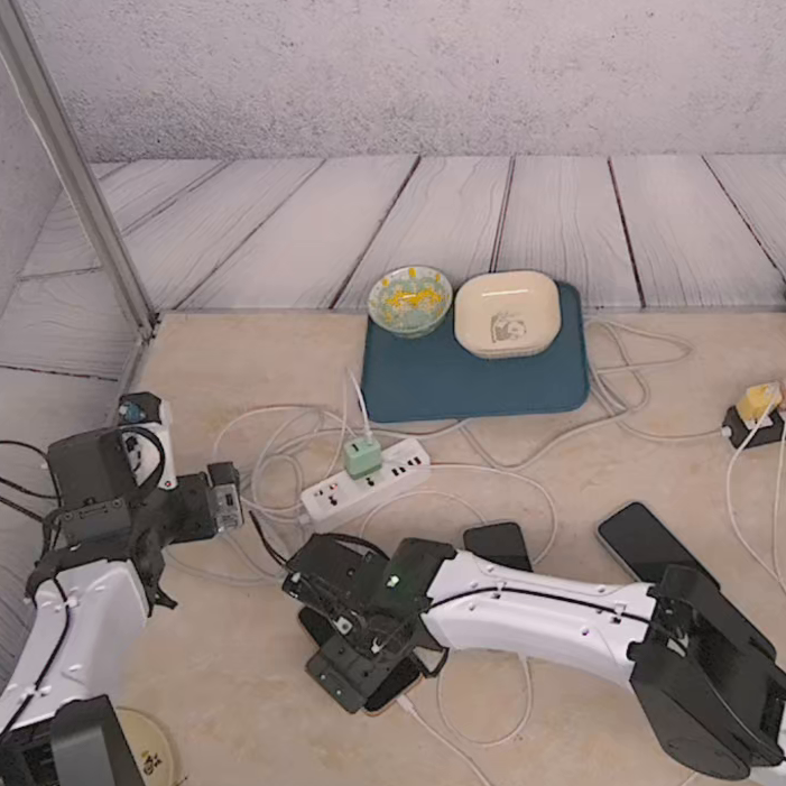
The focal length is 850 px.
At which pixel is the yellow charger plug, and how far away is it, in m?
(757, 401), 1.034 m
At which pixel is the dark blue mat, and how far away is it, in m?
(428, 376), 1.143 m
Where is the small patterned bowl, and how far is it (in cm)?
(407, 301), 121.2 cm
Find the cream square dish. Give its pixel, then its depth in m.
(508, 313), 1.194 m
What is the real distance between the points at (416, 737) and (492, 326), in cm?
54.9
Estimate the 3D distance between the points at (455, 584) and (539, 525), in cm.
36.8
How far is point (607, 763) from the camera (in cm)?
83.6
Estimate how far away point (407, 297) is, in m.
1.211
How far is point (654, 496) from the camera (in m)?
1.040
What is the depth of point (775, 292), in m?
1.242
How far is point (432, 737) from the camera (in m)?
0.848
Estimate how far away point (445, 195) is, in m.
1.128
